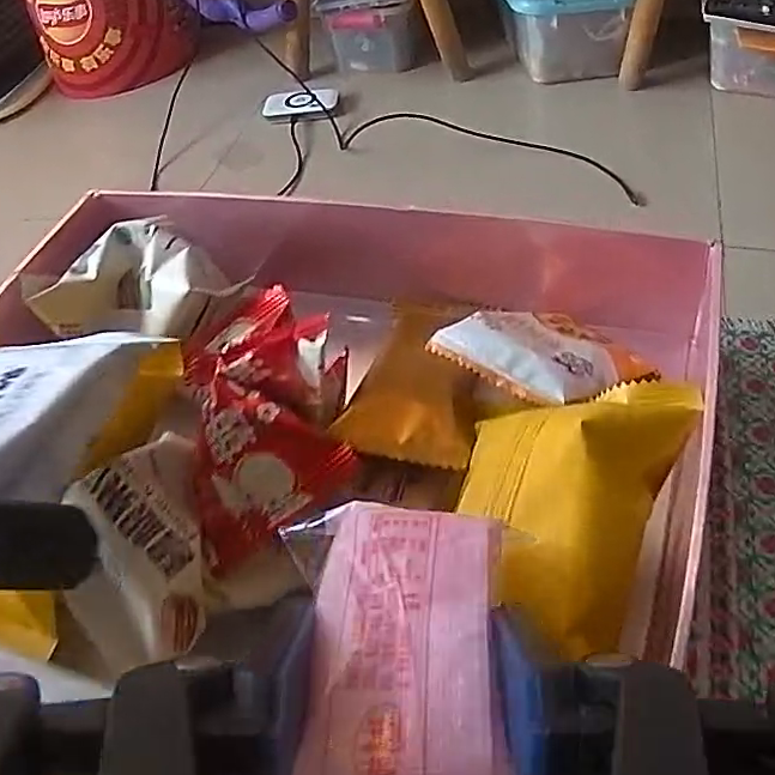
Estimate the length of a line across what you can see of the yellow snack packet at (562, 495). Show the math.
Real span ≈ 4.7 cm
Opposite edges: (469, 462), (645, 526)
Span in pixels = sqrt((645 - 469)^2 + (526 - 462)^2) = 187 px
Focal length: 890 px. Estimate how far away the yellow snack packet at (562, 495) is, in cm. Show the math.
Distance from the camera = focal length * real span / span in pixels = 890 * 4.7 / 187 = 22.4 cm
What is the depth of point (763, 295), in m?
0.792
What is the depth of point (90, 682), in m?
0.195
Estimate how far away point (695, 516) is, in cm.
20.8
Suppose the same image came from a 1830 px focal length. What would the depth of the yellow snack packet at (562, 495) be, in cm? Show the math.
Distance from the camera = focal length * real span / span in pixels = 1830 * 4.7 / 187 = 46.0 cm
